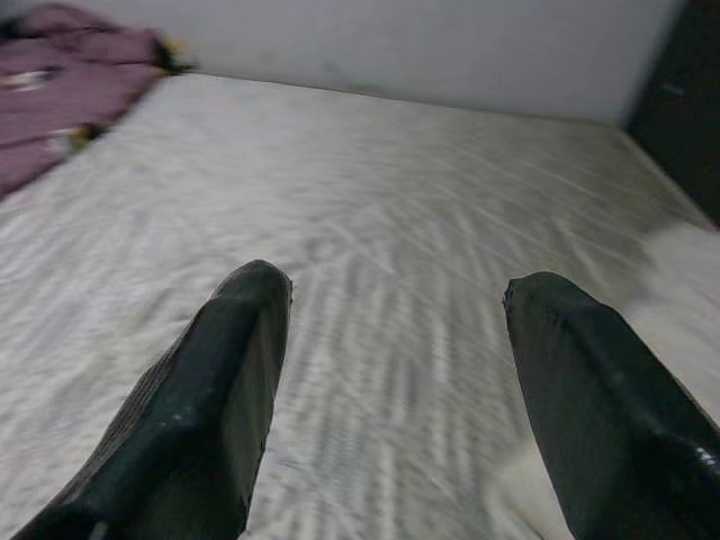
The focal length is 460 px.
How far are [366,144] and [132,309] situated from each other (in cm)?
63.0

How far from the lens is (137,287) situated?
0.630 metres

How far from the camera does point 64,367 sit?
522 millimetres

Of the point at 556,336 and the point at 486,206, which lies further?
the point at 486,206

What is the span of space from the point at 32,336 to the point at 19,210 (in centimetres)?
29.9

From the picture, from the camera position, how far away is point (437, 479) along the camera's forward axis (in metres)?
0.461

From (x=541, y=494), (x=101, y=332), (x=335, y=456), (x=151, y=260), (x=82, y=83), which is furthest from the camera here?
(x=82, y=83)

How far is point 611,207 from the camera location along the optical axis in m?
0.918

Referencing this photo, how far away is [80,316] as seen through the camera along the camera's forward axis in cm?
58.1

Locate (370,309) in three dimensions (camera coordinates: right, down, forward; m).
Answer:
(0.017, 0.058, 0.635)

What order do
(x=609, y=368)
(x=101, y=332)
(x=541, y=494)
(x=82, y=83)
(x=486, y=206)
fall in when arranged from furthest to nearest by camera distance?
(x=82, y=83)
(x=486, y=206)
(x=101, y=332)
(x=541, y=494)
(x=609, y=368)

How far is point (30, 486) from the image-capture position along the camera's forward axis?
42.4 cm

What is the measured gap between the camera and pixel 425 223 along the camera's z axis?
81.3cm

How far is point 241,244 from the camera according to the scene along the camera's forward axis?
72.2 cm

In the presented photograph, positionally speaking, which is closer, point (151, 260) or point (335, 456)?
point (335, 456)

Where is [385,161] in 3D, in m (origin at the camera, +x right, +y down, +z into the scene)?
(0.058, -0.227, 0.977)

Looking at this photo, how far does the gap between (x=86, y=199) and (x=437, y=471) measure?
0.706m

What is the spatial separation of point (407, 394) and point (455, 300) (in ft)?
0.603

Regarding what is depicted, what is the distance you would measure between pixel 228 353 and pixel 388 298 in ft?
1.954

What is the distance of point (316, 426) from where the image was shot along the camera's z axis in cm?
49.3

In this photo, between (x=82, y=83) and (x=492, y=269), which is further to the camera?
(x=82, y=83)

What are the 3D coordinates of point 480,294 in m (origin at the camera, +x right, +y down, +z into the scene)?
(0.182, 0.039, 0.682)

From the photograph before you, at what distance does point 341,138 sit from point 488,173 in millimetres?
336
